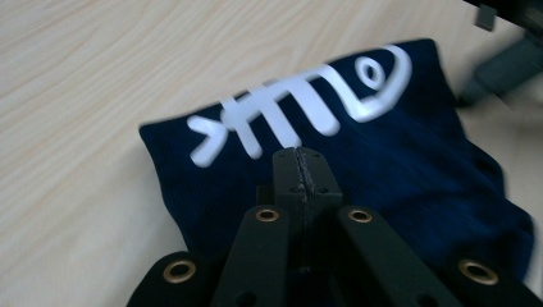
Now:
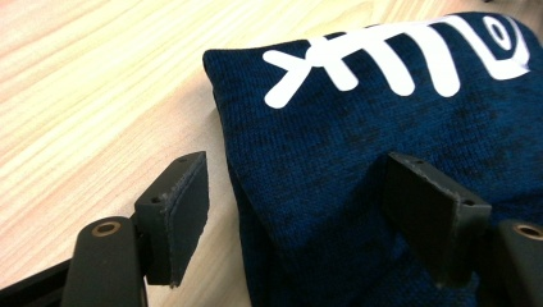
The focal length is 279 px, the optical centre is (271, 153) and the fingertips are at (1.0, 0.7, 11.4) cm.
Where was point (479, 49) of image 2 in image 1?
[345, 95]
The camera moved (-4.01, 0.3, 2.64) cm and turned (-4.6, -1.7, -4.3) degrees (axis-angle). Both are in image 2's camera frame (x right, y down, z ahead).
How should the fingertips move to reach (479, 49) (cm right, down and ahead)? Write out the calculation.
In image 1: (345, 95)
Lens distortion: small
With the camera's turn undone = (345, 95) rotated by (4.6, 1.7, 4.3) degrees = (361, 77)
Shift in x = 361 − 479 = -118 px
Pixels from centre = 361 − 271 = 90 px
Depth = (focal length × move right − pixels from centre × move ahead) / shift = (279 × (-4.01) − 90 × 2.64) / (-118) = (-1118.79 − 237.6) / (-118) = -1356.39 / (-118) = 11.5 cm
Right of the camera ≈ 8.7 cm
Down from the camera ≈ -4.4 cm
Offset = (right, down, depth) − fingertips = (8.7, -4.4, 11.5) − (1.0, 0.7, 11.4) = (7.7, -5.1, 0.1) cm
If I closed now, would that point be between the fingertips? no
